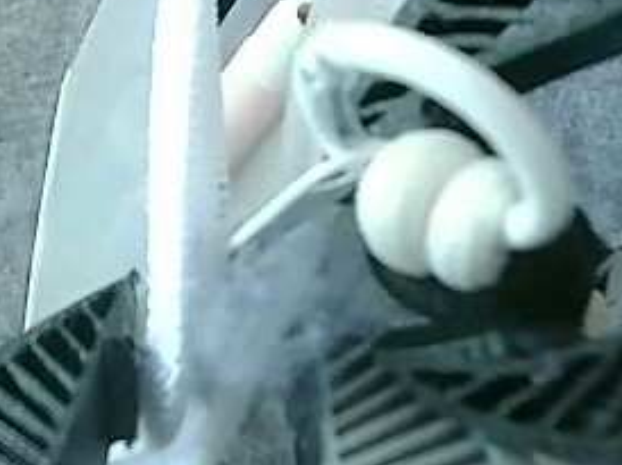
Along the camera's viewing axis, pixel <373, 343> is 101 millimetres out.
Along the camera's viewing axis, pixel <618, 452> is 81 millimetres out.
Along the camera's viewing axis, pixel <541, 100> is 292 millimetres out.
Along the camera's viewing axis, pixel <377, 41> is 79 millimetres out.
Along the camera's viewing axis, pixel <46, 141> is 329 millimetres out.
